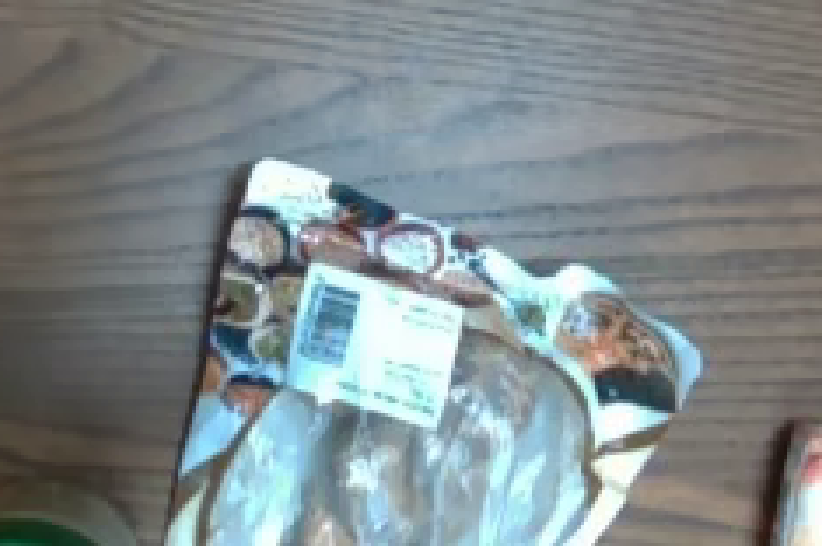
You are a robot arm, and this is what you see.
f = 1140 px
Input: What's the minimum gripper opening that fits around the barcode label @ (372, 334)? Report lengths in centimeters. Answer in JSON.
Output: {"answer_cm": 4.8}
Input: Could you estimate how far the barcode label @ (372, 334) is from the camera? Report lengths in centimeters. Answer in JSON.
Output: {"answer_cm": 34.0}
